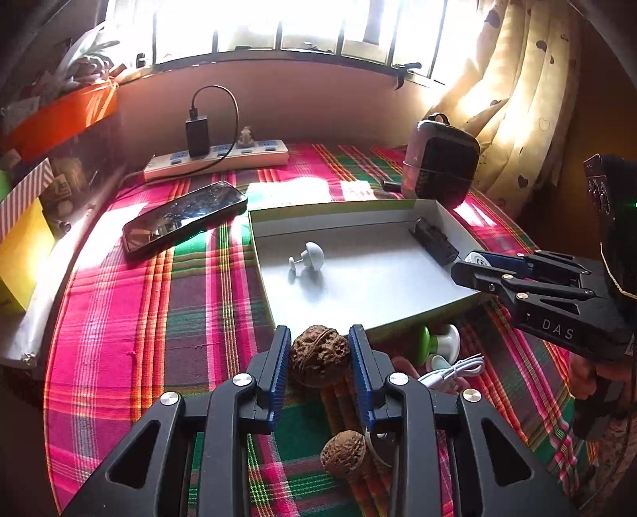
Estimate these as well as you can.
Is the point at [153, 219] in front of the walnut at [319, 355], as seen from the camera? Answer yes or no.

no

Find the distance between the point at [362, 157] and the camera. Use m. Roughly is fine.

0.47 m.

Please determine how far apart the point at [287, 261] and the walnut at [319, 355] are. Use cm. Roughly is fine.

14 cm or so.

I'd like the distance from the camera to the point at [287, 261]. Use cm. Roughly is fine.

The camera is 23 cm from the point at [287, 261].

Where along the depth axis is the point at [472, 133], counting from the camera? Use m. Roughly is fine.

0.46 m from the camera.

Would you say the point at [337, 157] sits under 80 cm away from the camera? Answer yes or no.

yes

